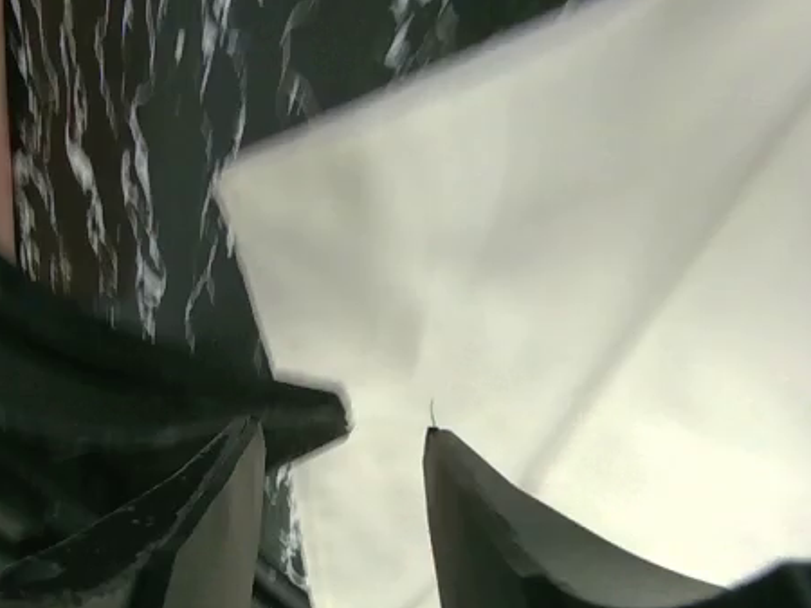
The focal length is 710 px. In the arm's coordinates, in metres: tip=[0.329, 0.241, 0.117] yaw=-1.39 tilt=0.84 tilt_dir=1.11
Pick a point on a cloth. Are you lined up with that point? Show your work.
Cloth: pixel (608, 248)
Where the gripper would land, going straight down: (564, 306)
Offset right in the picture: about 0.011 m
Offset up in the picture: about 0.020 m
Picture right, in the arm's axes = (cos(yaw), sin(yaw)) = (cos(-1.39), sin(-1.39)) = (0.180, -0.984)
Picture up, in the arm's axes = (-sin(yaw), cos(yaw)) = (0.984, 0.180)
Move = offset right * picture right + offset up * picture up = 0.011 * (0.180, -0.984) + 0.020 * (0.984, 0.180) = (0.022, -0.007) m
Target = tip + move = (0.329, 0.241) + (0.022, -0.007) = (0.351, 0.234) m
Length of the move = sqrt(0.022^2 + (-0.007)^2) = 0.023 m
Lined up (within 0.02 m)? 0.023 >= 0.02, so no
